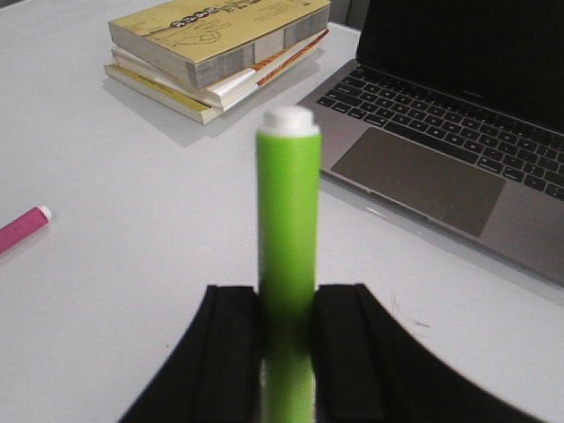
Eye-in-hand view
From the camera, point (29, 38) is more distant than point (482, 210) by 0.187 m.
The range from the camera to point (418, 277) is 0.338 m.
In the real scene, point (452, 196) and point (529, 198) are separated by 0.067 m, point to point.
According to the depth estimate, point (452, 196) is 0.388 m from the camera.
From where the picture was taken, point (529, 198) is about 0.390 m away.
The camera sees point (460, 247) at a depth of 0.360 m.
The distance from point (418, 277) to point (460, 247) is 0.051 m.
